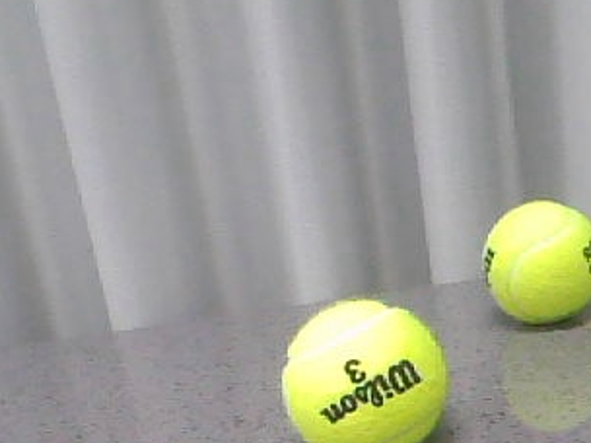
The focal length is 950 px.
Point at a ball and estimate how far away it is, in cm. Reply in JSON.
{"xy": [364, 377], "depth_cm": 36.6}
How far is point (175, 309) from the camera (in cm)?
68.3
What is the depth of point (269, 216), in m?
0.661
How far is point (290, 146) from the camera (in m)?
0.632
